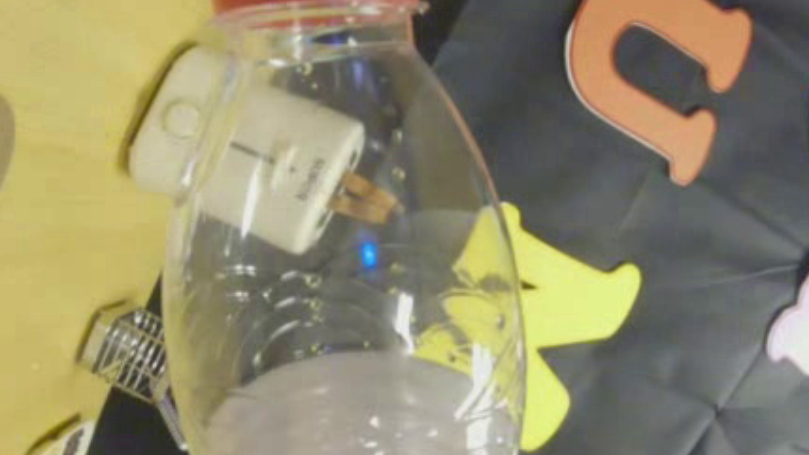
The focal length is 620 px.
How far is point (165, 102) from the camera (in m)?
0.49
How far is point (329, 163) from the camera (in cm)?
8.5
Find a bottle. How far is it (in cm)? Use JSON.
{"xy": [342, 295], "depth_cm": 8.7}
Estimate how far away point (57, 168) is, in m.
0.43
